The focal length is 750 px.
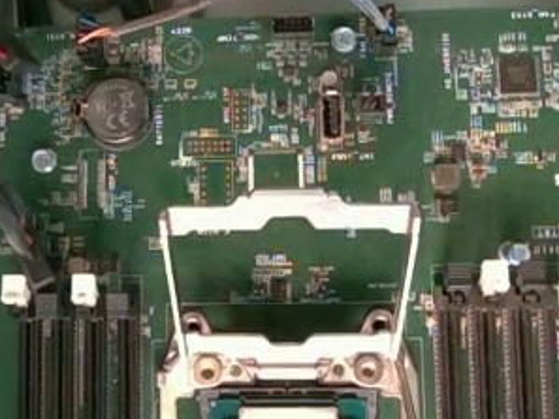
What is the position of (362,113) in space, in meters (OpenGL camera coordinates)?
(0.024, 0.029, -0.228)

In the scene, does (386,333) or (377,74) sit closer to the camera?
(386,333)

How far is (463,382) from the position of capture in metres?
0.222

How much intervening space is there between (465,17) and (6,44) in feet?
0.454

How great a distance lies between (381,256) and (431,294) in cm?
1.8

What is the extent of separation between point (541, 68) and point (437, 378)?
0.322 ft

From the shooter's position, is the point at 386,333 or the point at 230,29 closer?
the point at 386,333

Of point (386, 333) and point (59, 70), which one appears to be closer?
point (386, 333)

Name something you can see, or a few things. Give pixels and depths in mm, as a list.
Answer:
- cpu cover (288,203): 173 mm

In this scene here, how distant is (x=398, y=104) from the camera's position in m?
0.232

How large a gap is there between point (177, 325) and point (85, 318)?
3.2cm

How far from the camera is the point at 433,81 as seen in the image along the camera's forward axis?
0.762ft

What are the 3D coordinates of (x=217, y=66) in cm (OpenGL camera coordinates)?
(-2.0, 4.5, -23.2)

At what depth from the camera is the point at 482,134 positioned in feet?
0.758

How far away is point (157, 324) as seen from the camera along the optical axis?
225mm

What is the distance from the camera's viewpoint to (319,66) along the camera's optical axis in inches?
9.16

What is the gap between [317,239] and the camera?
0.227 metres

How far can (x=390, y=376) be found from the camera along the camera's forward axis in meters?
0.220
